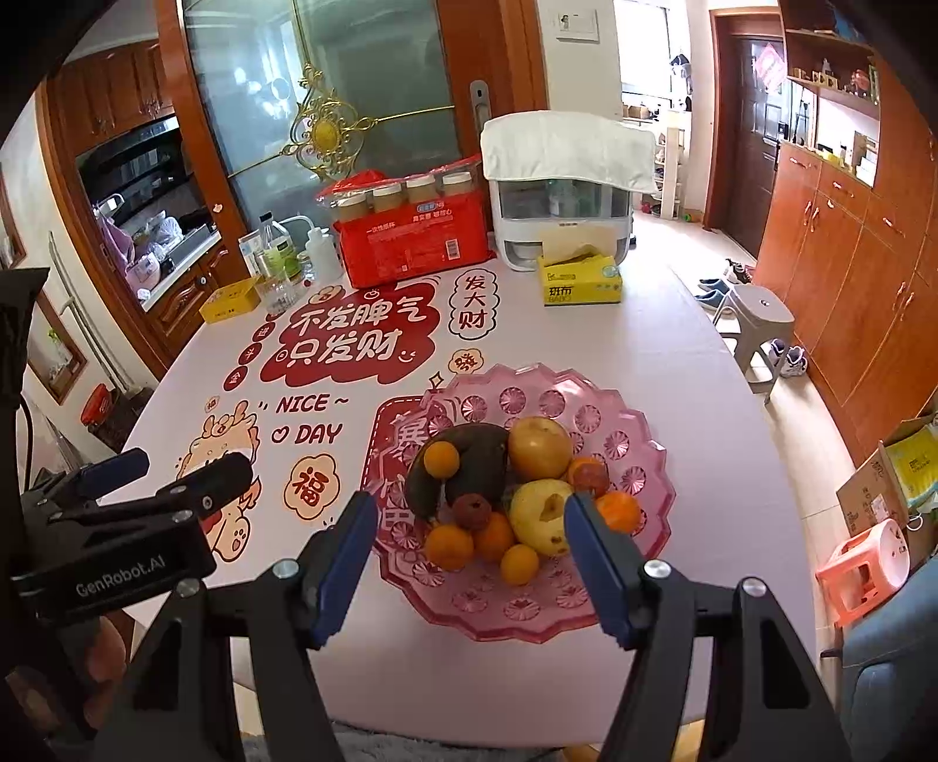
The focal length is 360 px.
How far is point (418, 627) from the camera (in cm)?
28.6
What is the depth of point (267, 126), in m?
0.555
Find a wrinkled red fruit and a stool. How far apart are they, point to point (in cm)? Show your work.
Wrinkled red fruit: pixel (470, 509), depth: about 28.7 cm
Stool: pixel (763, 318), depth: about 95.7 cm
Difference across the image: about 114.3 cm
Depth difference = 95.7 - 28.7 = 67.0 cm
Straight-line distance = sqrt(difference across the image^2 + depth difference^2) = sqrt(114.3^2 + 67.0^2) = 132.5 cm
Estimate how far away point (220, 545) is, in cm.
35.3
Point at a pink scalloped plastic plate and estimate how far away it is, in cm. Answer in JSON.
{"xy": [473, 601], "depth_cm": 25.9}
